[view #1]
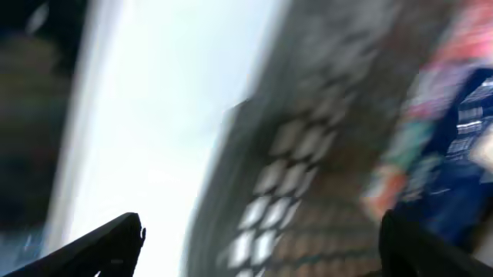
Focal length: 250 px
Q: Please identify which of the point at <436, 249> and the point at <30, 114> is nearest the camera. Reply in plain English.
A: The point at <436, 249> is nearer the lens.
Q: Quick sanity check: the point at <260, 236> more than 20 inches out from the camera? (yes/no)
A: No.
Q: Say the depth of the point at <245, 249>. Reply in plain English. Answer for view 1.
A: Looks like 9 inches.
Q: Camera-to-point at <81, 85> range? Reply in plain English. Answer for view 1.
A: I'd estimate 11 inches.
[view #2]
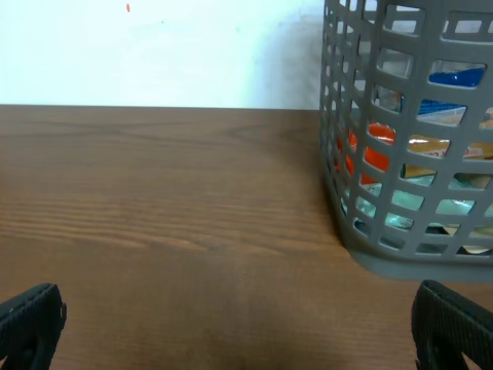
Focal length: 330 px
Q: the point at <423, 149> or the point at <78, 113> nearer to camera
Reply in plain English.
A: The point at <423, 149>, by the look of it.
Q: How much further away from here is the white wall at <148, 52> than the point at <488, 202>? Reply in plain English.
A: About 13 inches further away.
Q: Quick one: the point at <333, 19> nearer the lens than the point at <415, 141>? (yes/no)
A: No.
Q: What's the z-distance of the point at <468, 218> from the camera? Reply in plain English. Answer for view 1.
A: 8 inches.
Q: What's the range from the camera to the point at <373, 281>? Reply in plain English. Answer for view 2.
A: Somewhere near 12 inches.
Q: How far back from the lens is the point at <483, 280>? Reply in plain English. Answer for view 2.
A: Its depth is about 12 inches.
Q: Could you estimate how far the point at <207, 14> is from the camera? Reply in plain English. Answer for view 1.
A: Roughly 10 inches.
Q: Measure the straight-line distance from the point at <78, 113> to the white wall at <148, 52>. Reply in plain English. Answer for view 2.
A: Around 7 inches.
